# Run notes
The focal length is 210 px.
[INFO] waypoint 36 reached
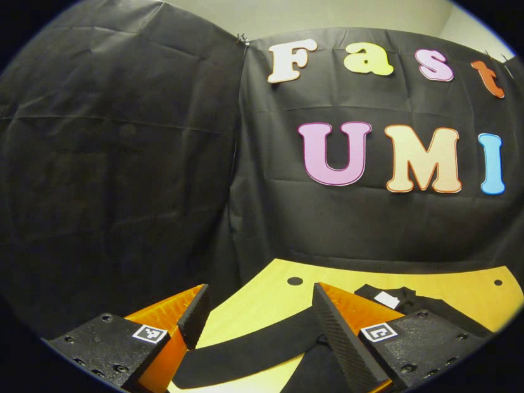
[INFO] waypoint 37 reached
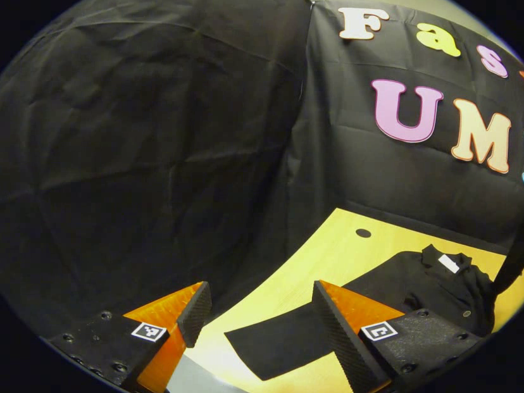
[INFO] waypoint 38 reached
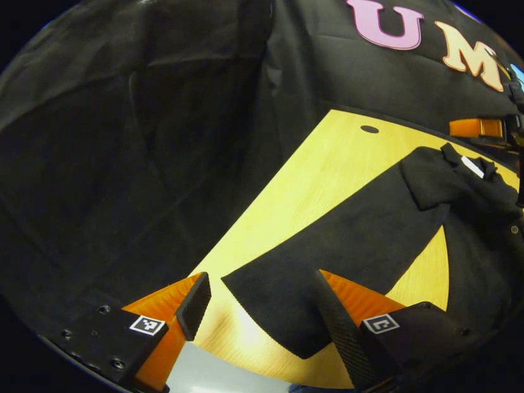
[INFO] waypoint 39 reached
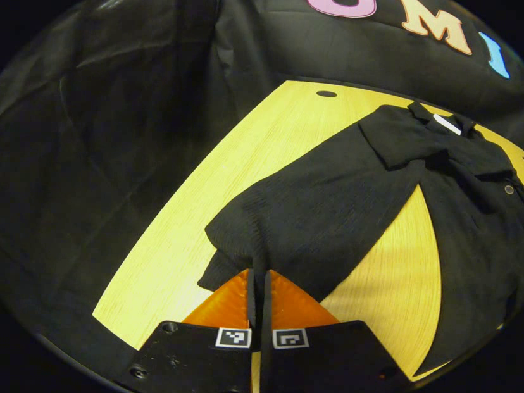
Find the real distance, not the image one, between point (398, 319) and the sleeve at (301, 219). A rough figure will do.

That's roughly 13 centimeters.

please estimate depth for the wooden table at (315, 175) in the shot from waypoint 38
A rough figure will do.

Depth: 28 centimeters.

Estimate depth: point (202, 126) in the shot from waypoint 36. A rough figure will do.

Roughly 74 centimeters from the viewpoint.

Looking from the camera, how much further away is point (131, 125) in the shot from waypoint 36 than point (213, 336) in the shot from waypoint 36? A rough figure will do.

14 centimeters, approximately.

